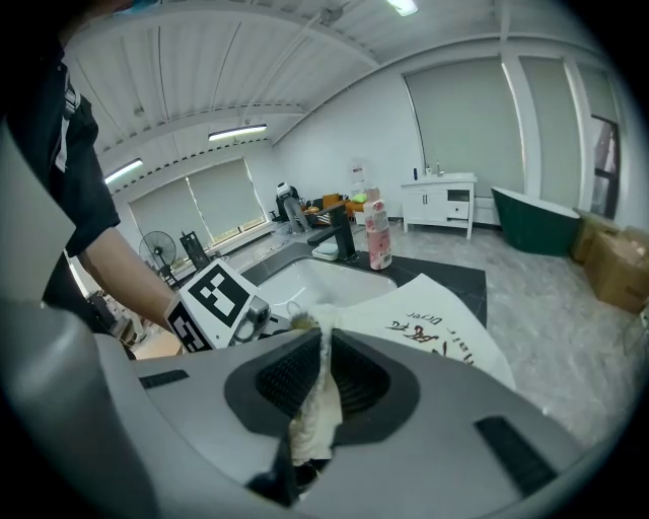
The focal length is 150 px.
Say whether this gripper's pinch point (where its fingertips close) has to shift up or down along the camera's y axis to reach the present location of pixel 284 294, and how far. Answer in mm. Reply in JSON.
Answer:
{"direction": "down", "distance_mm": 84}

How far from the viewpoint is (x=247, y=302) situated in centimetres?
15.7

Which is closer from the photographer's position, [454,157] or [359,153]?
[454,157]

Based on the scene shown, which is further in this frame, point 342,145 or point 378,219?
point 342,145

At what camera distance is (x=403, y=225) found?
98.78 inches

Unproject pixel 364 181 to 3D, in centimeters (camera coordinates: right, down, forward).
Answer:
(75.2, -147.1, 278.5)

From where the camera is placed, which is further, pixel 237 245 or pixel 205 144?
pixel 237 245

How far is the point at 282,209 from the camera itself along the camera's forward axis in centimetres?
468.1

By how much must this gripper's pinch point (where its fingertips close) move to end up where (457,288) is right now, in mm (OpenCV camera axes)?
(292, 15, 162)

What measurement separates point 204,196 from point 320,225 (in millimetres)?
3407

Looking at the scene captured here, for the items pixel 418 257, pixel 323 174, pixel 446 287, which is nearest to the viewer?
pixel 446 287

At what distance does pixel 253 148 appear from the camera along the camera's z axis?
385.2cm

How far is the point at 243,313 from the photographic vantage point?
0.145 m

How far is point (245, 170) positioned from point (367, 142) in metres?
3.645

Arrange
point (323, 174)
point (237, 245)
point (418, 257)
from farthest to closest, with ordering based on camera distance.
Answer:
point (237, 245) → point (323, 174) → point (418, 257)

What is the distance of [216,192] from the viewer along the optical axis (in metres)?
3.653

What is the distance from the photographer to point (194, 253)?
2800 mm

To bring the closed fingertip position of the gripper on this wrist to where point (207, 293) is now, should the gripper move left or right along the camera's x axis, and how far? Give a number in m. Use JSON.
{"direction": "left", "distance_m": 0.107}

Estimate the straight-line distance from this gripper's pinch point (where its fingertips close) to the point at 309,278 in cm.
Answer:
48.9

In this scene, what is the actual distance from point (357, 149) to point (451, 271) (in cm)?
312.1

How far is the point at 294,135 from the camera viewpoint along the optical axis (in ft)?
11.221

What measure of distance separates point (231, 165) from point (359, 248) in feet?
14.575

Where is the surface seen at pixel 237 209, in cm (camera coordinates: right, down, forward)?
(-267.5, -144.4, 416.7)

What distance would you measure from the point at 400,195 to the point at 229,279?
9.747 feet

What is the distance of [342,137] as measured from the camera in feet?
8.698

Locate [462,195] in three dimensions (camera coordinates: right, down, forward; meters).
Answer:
(1.685, -0.762, 1.441)

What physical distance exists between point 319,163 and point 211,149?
9.795 feet
